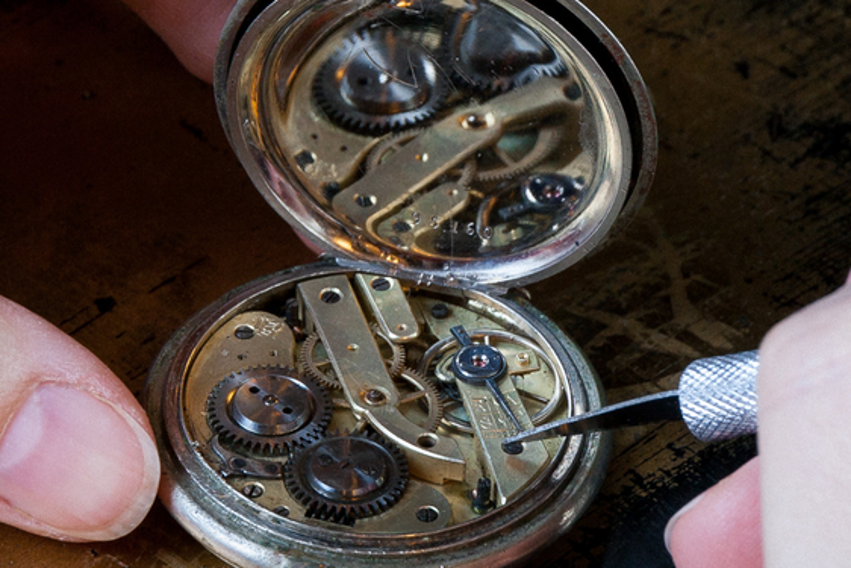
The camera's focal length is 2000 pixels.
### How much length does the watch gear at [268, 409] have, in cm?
1.2 cm.

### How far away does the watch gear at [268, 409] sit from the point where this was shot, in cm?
19.2 cm.

